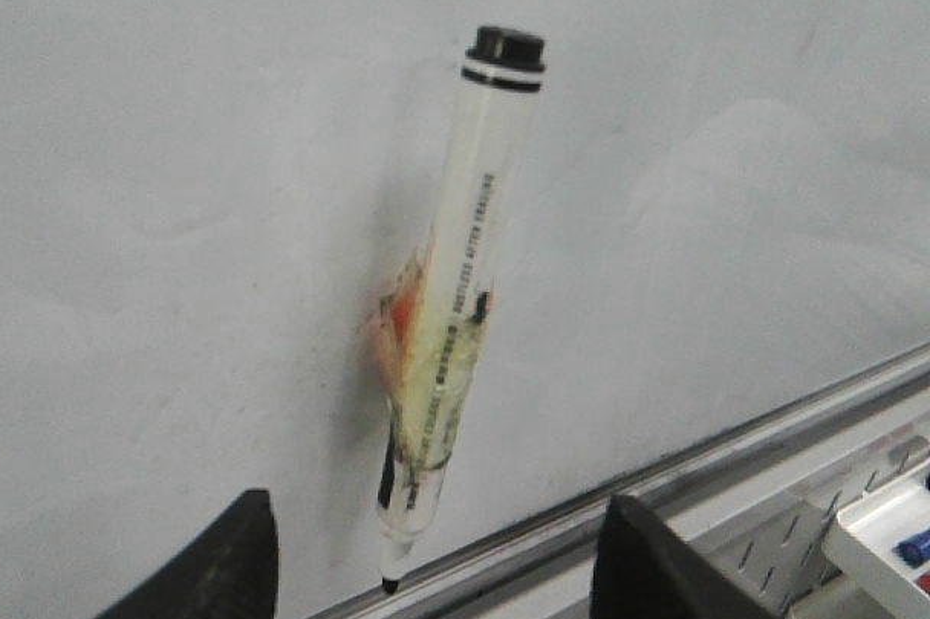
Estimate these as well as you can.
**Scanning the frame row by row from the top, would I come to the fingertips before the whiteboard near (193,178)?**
No.

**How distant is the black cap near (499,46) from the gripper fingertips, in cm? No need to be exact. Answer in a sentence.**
The gap from the gripper tips to the black cap near (499,46) is around 8 cm.

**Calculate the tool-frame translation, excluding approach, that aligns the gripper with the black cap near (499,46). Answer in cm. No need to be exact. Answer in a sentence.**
Aligning the claw with the black cap near (499,46) in the gripper's own frame takes 1 cm right and 7 cm up.

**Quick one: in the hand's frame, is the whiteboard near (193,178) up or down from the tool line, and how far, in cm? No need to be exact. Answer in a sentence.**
The gripper's vertical error to the whiteboard near (193,178), expressed in its own frame, is 5 cm up.

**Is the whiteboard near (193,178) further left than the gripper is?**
yes

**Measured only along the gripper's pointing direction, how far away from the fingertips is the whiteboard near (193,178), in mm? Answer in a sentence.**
The fingertips would come level with the whiteboard near (193,178) after a forward move of 45 mm.

